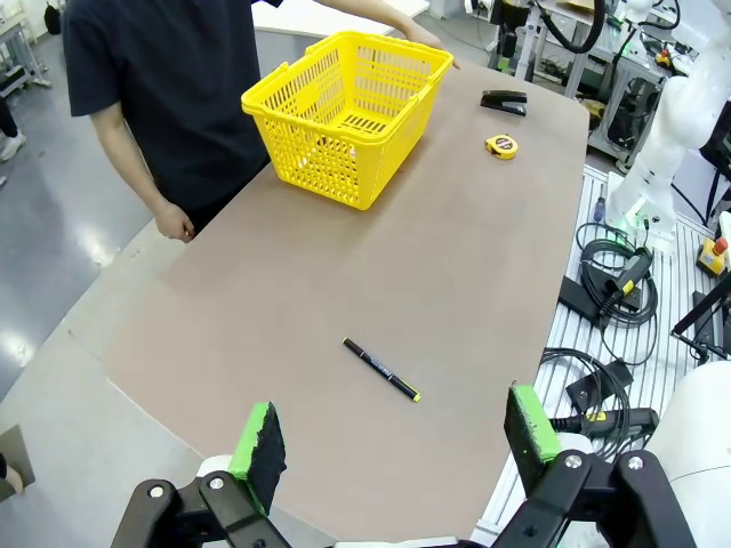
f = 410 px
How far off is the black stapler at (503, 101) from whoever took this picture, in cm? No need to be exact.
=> Roughly 92 centimeters.
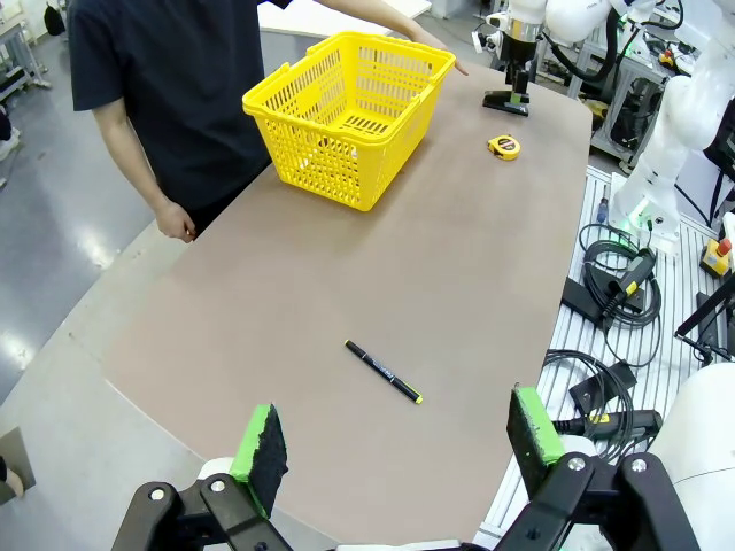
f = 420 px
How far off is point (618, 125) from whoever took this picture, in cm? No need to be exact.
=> Roughly 213 centimeters.
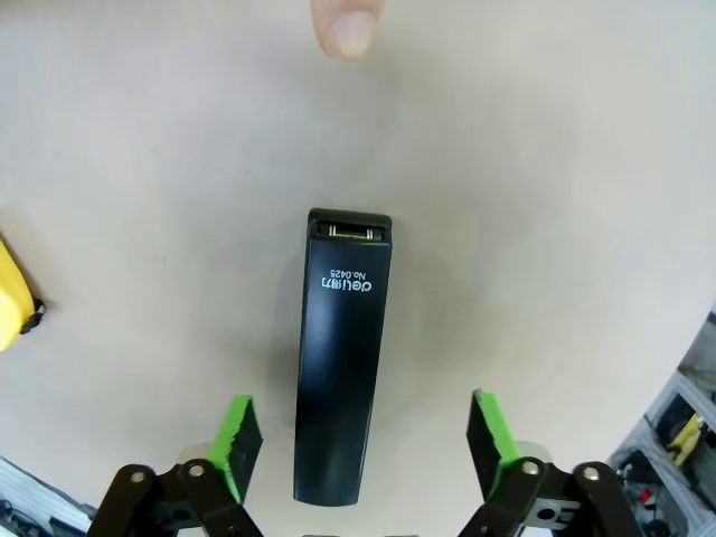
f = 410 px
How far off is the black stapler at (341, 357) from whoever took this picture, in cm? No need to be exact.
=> Roughly 13 centimeters.
